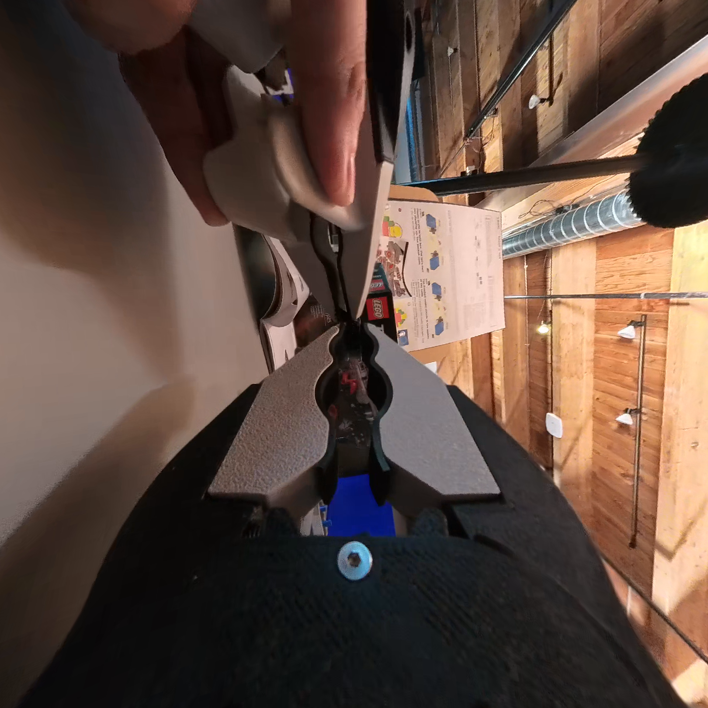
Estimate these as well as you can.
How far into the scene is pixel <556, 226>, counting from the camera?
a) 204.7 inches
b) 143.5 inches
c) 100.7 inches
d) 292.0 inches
c
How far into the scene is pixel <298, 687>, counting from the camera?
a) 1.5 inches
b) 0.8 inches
a
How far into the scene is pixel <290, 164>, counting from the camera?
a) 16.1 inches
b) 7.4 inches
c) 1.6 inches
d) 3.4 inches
d
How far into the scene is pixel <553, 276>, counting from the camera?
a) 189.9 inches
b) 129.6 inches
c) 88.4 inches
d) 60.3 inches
b
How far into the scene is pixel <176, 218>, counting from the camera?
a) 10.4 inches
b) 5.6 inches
b
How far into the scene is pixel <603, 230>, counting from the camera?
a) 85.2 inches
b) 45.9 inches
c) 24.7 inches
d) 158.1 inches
a
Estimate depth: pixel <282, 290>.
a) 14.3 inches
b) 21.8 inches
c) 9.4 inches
c
